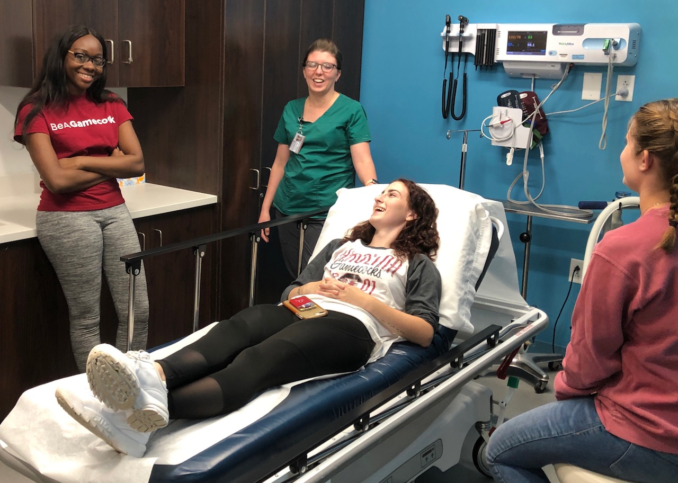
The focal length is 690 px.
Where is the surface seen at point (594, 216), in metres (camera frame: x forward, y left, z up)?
(3.30, -1.22, 0.12)

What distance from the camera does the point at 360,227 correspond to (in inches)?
101

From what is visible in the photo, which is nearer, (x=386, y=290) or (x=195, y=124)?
(x=386, y=290)

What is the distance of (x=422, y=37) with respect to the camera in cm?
374

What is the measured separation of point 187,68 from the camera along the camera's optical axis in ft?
10.7

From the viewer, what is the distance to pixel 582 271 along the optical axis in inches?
133

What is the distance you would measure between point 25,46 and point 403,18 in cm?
199

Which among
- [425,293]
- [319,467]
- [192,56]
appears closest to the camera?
[319,467]

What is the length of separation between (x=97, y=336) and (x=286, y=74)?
1.58 metres

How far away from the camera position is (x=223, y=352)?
1.90 metres

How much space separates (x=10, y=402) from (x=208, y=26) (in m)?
1.78

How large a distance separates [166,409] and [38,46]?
5.65 ft

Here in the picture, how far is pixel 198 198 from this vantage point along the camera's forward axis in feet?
10.5

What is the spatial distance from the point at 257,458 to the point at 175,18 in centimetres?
221

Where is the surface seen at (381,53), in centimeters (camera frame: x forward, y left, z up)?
(390, -24, 106)

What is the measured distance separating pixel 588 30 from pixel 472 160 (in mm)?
868

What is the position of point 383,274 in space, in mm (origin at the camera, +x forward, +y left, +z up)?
(2297, -148, -108)

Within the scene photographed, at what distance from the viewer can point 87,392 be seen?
5.23ft

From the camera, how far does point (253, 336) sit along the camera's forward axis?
205 cm

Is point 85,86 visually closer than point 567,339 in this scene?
Yes

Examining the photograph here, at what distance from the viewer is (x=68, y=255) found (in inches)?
99.5

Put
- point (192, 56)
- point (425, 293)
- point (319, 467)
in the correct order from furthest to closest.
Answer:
point (192, 56)
point (425, 293)
point (319, 467)

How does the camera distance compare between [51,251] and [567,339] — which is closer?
[51,251]
